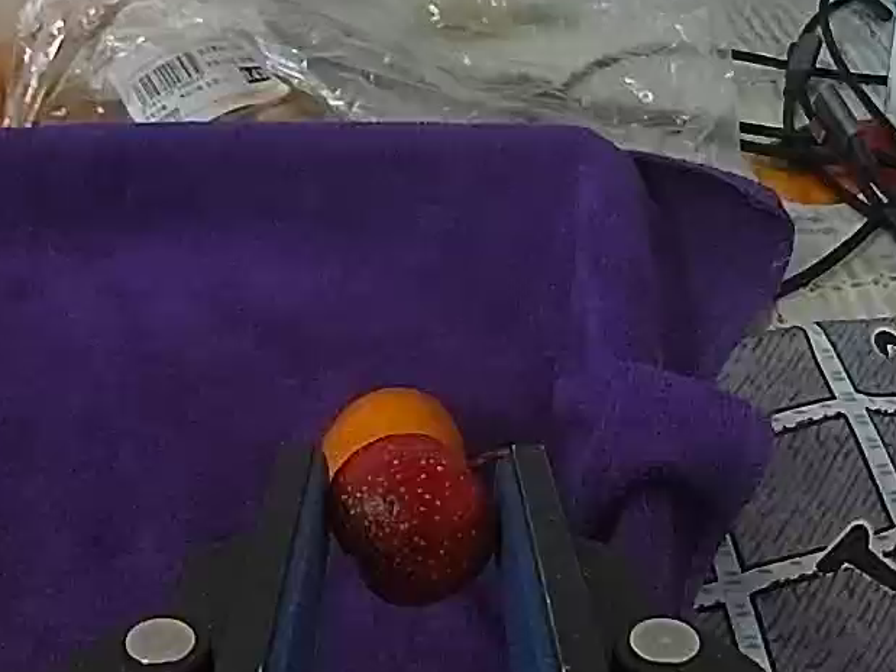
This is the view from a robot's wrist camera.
Query: Which side edge of the image, left or right, would the purple towel at x=12, y=367 reach first if pushed sideways along the shortest route out?
[1] right
[2] left
Result: [2] left
Query: After turning this image 90 degrees to the right, is the purple towel at x=12, y=367 in the top or bottom half?
[1] bottom
[2] top
Result: [2] top
